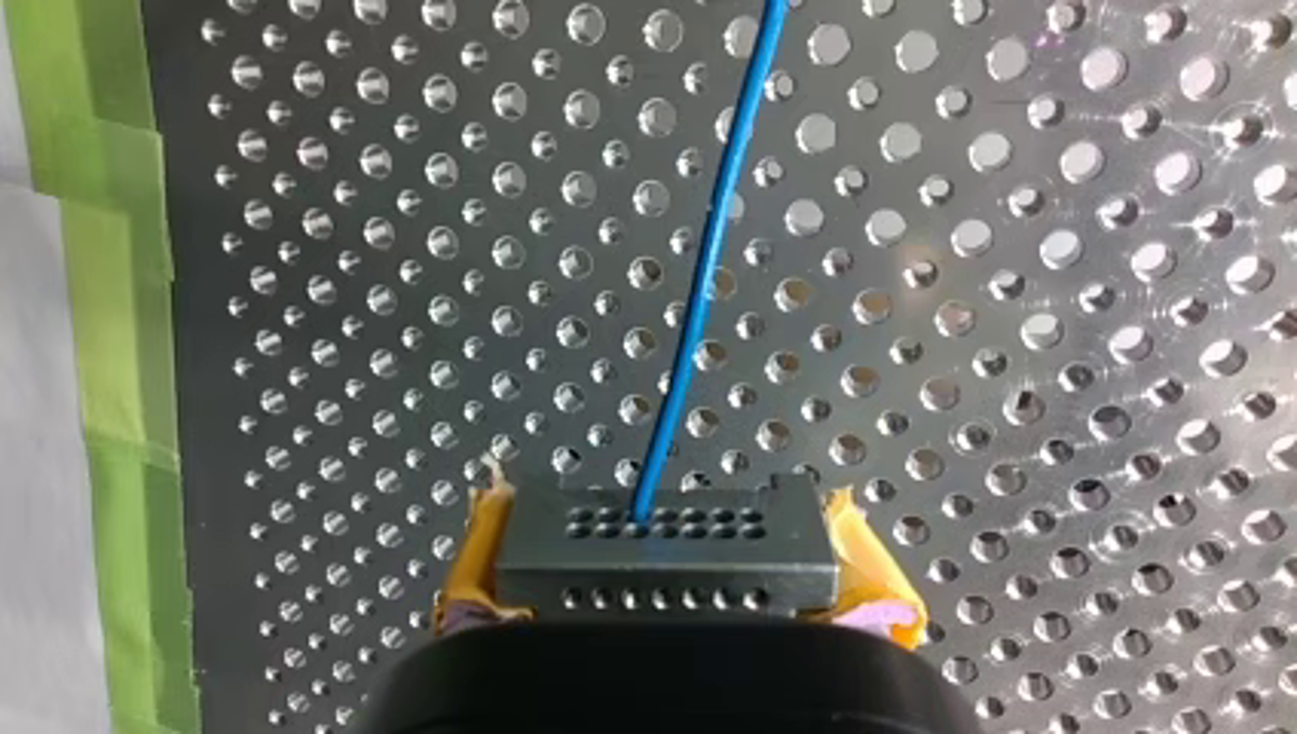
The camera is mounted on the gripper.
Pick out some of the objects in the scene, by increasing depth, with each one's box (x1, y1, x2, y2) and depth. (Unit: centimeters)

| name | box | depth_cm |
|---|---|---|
| perforated metal sheet | [150, 0, 1297, 734] | 22.6 |
| green tape | [3, 0, 199, 734] | 27.3 |

